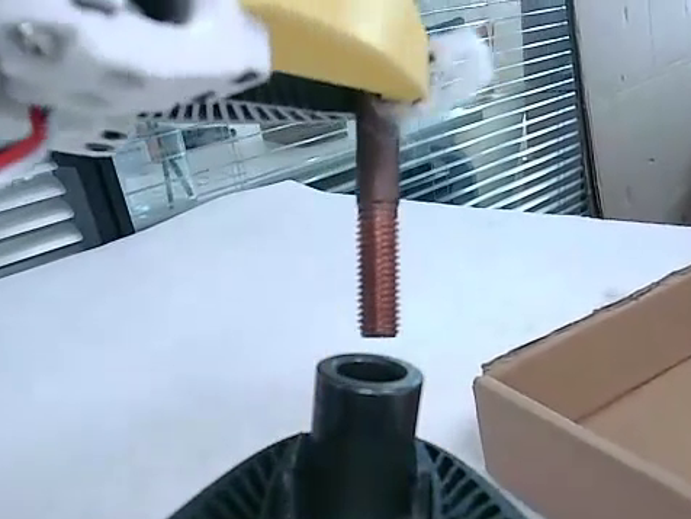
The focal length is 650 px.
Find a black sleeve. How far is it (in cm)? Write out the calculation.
Position in the image: (363, 458)
Endpoints: (296, 463), (417, 463)
Size in the image = 417 − 296 = 121 px
Physical size ≈ 2.2 cm
Distance = focal length × physical size ÷ size in the image = 650 × 2.2 ÷ 121 = 11.8 cm
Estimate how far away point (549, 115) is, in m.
1.102
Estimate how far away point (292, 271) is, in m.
0.429
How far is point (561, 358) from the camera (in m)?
0.244
